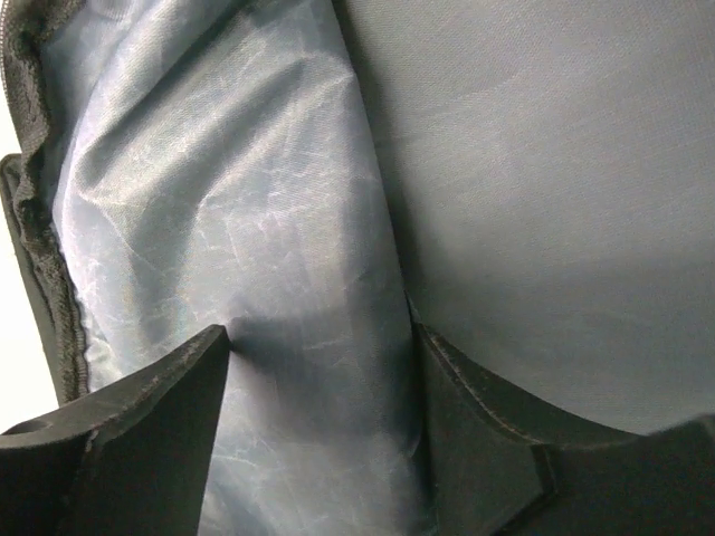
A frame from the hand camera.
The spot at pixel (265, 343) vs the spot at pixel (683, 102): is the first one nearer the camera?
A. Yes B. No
B.
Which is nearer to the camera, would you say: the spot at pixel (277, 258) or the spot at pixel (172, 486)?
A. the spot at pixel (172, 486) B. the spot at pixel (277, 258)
A.
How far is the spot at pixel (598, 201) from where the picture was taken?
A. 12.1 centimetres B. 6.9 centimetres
A.
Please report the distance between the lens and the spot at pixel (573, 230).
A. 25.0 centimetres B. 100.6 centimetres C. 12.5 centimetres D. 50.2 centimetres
C.
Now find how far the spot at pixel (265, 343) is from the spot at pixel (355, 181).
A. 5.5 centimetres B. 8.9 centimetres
A.
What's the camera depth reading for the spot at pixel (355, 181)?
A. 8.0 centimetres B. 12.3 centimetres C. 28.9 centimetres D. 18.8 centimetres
B.
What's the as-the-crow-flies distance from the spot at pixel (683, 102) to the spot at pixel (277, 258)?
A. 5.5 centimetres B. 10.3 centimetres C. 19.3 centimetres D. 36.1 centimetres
B.
